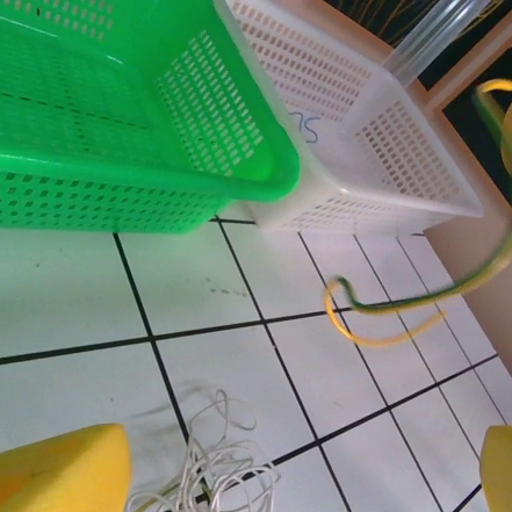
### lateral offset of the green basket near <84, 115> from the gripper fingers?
17 centimeters to the left

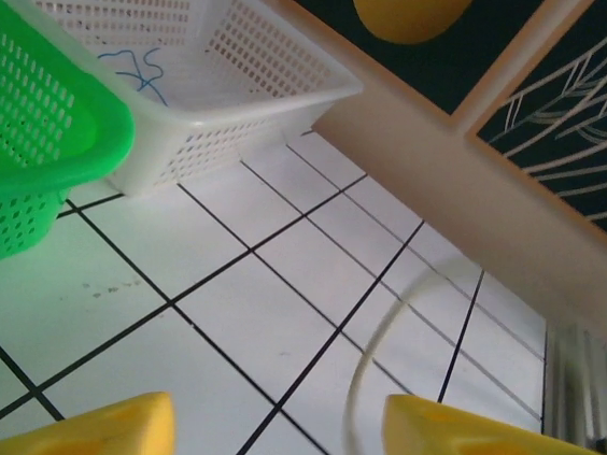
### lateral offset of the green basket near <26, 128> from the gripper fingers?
16 centimeters to the left

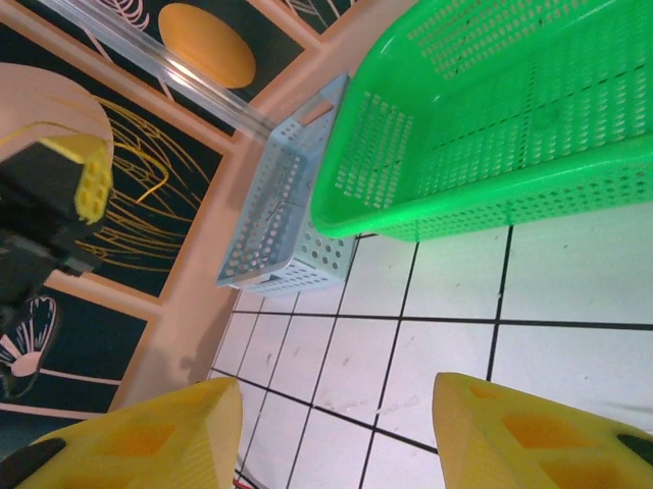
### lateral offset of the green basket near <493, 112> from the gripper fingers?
16 centimeters to the right

